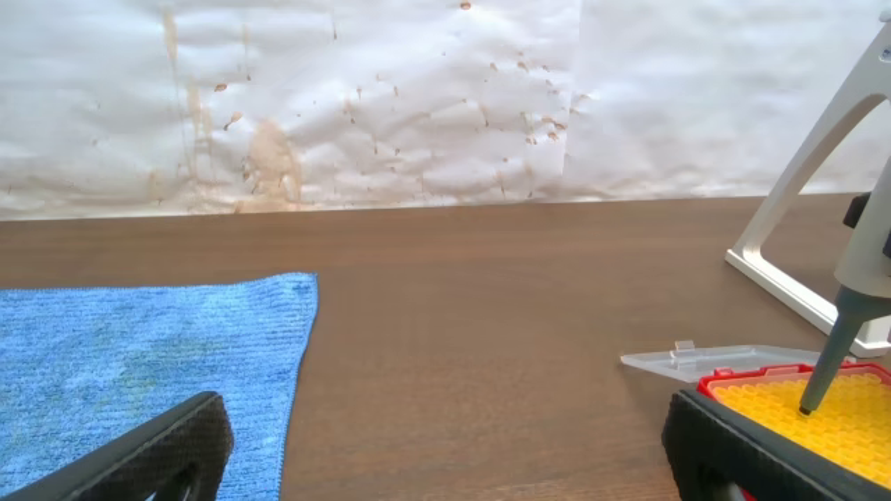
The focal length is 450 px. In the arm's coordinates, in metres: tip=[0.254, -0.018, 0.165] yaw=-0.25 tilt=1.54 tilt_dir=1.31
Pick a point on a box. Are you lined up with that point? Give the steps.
Box: pixel (827, 407)
Going straight down, the gripper lands: below the image
Gap right in the image ≈ 0.230 m
Gap up in the image ≈ 0.137 m
Image right, in the arm's axes = (cos(yaw), sin(yaw)) = (cos(-0.25), sin(-0.25)) = (0.969, -0.247)
Image up, in the arm's axes = (-sin(yaw), cos(yaw)) = (0.247, 0.969)
Move = gap right × image right + gap up × image up = 0.230 × (0.969, -0.247) + 0.137 × (0.247, 0.969) = (0.257, 0.076) m
New position = tip + move = (0.254, -0.018) + (0.257, 0.076) = (0.511, 0.058) m
Length of the move = √(0.257² + 0.076²) = 0.268 m
Lined up (within 0.02 m)? 0.268 ≥ 0.02, so no
